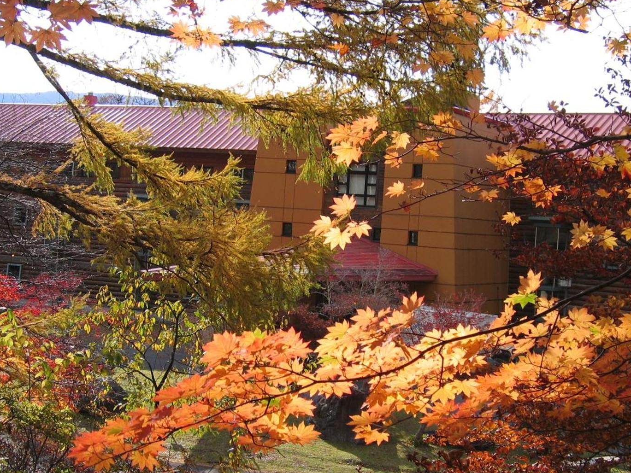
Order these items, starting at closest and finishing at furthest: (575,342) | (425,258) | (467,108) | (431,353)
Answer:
(431,353)
(575,342)
(467,108)
(425,258)

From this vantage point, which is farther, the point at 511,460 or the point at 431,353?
the point at 511,460

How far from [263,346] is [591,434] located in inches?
93.3

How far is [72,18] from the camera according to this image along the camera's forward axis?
8.53 feet

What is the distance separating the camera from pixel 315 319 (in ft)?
45.6

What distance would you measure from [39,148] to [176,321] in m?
4.09

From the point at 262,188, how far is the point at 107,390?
1283 centimetres

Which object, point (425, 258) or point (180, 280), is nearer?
point (180, 280)

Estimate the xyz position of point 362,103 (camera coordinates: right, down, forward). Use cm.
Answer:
(44, -123, 655)

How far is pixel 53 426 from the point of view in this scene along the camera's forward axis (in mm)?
4690

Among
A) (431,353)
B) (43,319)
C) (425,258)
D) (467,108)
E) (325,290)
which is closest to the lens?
(431,353)

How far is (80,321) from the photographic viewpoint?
7.20m

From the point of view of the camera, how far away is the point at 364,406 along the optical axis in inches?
112

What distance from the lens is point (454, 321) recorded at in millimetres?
11213

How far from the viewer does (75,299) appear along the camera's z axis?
787 centimetres

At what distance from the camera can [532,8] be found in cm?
315

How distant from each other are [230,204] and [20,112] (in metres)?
14.1

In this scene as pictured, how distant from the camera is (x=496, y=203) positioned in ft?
61.0

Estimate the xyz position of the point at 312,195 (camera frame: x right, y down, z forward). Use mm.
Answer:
(-71, -1056, 18420)

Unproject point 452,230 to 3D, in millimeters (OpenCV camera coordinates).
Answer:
(3365, -157, 17311)

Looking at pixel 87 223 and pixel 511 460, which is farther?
pixel 511 460

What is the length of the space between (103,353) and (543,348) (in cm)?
447

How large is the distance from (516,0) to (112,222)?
417 cm
